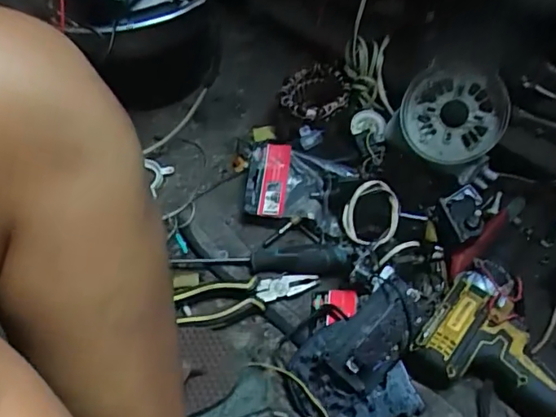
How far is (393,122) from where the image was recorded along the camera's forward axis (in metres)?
0.687

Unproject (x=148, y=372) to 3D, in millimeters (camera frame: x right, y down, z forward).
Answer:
(-83, 106, 352)

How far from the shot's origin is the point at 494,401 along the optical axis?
53.7 cm

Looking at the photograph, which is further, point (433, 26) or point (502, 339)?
point (433, 26)

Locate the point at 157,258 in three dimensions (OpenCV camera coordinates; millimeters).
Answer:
(-72, 30, 326)

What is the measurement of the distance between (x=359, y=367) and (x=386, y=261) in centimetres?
12.4

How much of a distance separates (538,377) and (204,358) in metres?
0.333

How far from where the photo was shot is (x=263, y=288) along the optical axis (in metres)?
0.638

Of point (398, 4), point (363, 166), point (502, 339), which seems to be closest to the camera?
point (502, 339)

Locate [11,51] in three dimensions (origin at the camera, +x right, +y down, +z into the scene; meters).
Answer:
(-0.120, -0.071, 0.246)

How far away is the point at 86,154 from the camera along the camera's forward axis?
0.876ft

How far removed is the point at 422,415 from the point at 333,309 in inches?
5.54

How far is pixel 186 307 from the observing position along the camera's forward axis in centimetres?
64.6

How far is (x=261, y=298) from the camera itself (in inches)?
24.86

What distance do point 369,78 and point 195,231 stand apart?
0.305m

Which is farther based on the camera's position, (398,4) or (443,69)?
(398,4)

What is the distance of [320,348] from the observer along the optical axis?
57.5 cm

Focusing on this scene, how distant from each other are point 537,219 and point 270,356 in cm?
36.5

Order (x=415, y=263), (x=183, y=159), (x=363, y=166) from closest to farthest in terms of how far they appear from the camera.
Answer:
(x=415, y=263), (x=363, y=166), (x=183, y=159)

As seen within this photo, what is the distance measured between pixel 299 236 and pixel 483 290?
0.731 ft

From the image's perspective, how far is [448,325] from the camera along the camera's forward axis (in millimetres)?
549

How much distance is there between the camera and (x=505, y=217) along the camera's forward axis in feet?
2.163

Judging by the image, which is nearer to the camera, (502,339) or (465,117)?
(502,339)
